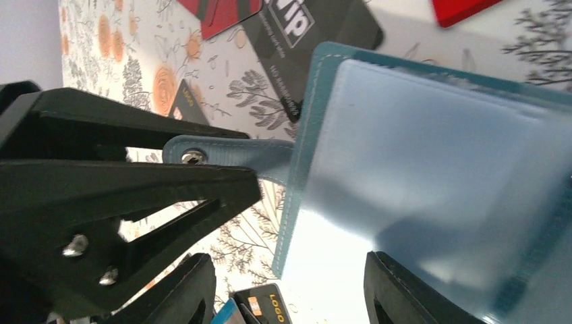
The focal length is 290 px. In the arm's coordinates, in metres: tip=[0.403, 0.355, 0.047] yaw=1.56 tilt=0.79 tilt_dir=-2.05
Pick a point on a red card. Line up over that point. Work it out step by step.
Red card: pixel (453, 15)
Where the gripper would land: (321, 253)
Offset right in the image ≈ 0.035 m
Offset up in the image ≈ 0.077 m
Image right, in the arm's axes = (cos(yaw), sin(yaw)) = (cos(1.56), sin(1.56)) = (0.011, 1.000)
Image up, in the arm's axes = (-sin(yaw), cos(yaw)) = (-1.000, 0.011)
Move = offset right × image right + offset up × image up = 0.035 × (0.011, 1.000) + 0.077 × (-1.000, 0.011) = (-0.077, 0.036) m
Goal = tip + move = (0.403, 0.355) + (-0.077, 0.036) = (0.326, 0.391) m
Distance to move = √((-0.077)² + 0.036²) = 0.085 m
Lined up before moving (within 0.02 m)? 0.085 ≥ 0.02, so no
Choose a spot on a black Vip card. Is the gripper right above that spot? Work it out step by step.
Black Vip card: pixel (293, 25)
Where the gripper would land: (321, 253)
Offset right in the image ≈ -0.028 m
Offset up in the image ≈ 0.090 m
Image right, in the arm's axes = (cos(yaw), sin(yaw)) = (cos(1.56), sin(1.56)) = (0.011, 1.000)
Image up, in the arm's axes = (-sin(yaw), cos(yaw)) = (-1.000, 0.011)
Move = offset right × image right + offset up × image up = -0.028 × (0.011, 1.000) + 0.090 × (-1.000, 0.011) = (-0.090, -0.027) m
Goal = tip + move = (0.403, 0.355) + (-0.090, -0.027) = (0.313, 0.328) m
Distance to move = √((-0.090)² + (-0.027)²) = 0.094 m
Lined up (within 0.02 m)? 0.094 ≥ 0.02, so no
